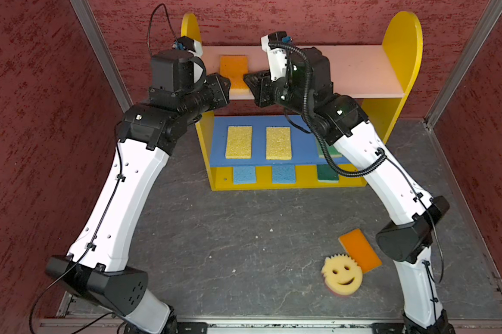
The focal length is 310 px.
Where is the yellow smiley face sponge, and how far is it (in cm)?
(341, 274), 82.6 cm
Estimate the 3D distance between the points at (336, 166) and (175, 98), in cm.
28.4
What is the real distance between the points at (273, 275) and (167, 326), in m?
0.30
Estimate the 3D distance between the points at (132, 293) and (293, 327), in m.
0.48
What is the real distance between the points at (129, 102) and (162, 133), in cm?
84.5
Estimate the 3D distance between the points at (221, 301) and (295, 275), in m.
0.21
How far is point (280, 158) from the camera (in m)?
0.93
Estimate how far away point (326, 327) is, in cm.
78.3
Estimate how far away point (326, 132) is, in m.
0.54
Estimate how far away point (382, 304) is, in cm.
81.2
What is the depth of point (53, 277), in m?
0.41
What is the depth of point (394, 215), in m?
0.54
